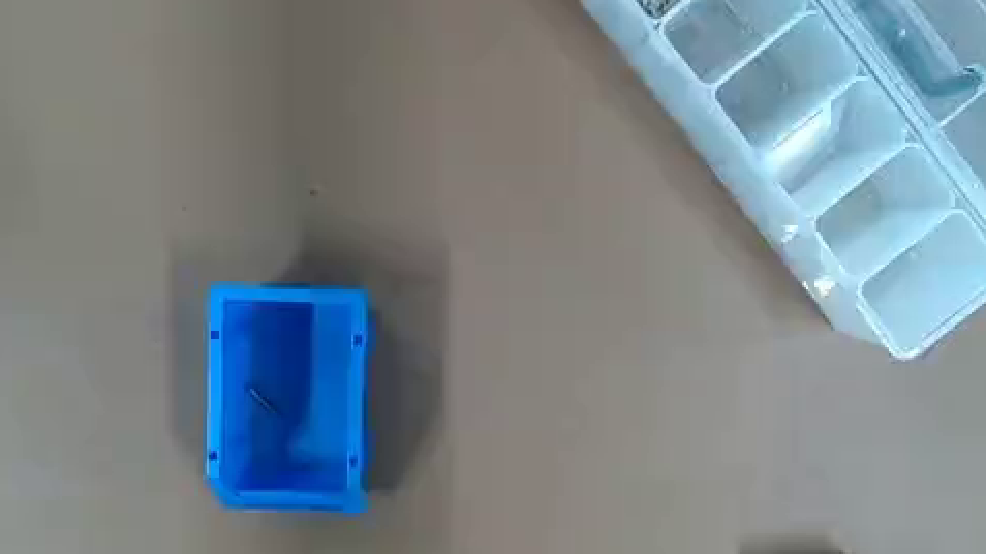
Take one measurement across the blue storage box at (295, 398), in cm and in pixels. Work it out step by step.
True span ≈ 11.4 cm
Edge pixels: (206, 396), (365, 400)
Span in the image = √((365 − 206)² + (400 − 396)²) = 159 px
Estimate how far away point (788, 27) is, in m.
0.543
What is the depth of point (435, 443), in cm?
65.0
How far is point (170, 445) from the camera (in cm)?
65.4
